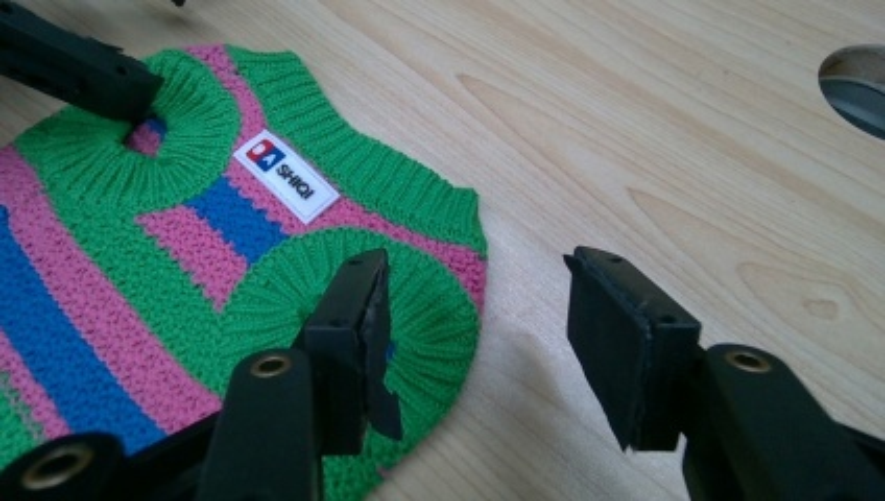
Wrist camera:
the white label breadth (cm): 1.4
the white label distance to camera (cm): 14.9
